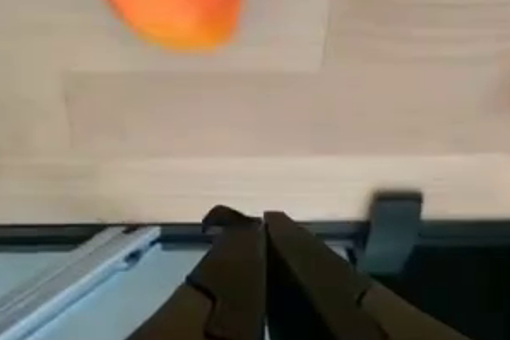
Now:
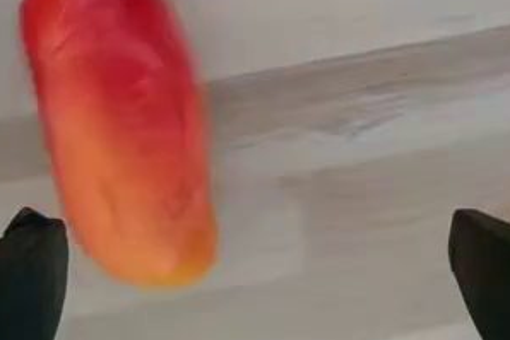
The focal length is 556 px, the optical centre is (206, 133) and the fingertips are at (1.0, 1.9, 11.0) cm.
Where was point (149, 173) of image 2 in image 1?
out of view
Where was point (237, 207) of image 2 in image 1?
out of view
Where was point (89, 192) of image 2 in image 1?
out of view
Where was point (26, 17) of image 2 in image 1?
out of view
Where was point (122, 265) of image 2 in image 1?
[140, 9]
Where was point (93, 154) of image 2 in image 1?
out of view
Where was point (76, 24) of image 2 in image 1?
out of view
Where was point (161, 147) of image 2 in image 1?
out of view
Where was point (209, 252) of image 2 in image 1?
[231, 24]
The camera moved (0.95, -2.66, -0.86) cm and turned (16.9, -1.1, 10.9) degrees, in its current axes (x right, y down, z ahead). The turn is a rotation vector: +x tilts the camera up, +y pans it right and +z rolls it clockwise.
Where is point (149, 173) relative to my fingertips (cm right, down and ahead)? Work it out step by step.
Same point in image 1: out of view, so can't triangulate
Depth by eye ≈ 17.8 cm
Right of the camera = (x − centre x) × depth ÷ focal length = (149 − 206) × 17.8 ÷ 556 = -1.8 cm
Down from the camera = (y − centre y) × depth ÷ focal length = (173 − 133) × 17.8 ÷ 556 = 1.3 cm
Offset = (right, down, depth) − fingertips = (-1.8, 1.3, 17.8) − (1.0, 1.9, 11.0) = (-2.8, -0.6, 6.8) cm
Between the fingers? no
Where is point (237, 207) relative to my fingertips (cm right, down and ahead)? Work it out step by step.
Same point in image 1: out of view, so can't triangulate
Depth by eye ≈ 23.6 cm
Right of the camera = (x − centre x) × depth ÷ focal length = (237 − 206) × 23.6 ÷ 556 = 1.3 cm
Down from the camera = (y − centre y) × depth ÷ focal length = (207 − 133) × 23.6 ÷ 556 = 3.1 cm
Offset = (right, down, depth) − fingertips = (1.3, 3.1, 23.6) − (1.0, 1.9, 11.0) = (0.3, 1.2, 12.6) cm
Between the fingers? no
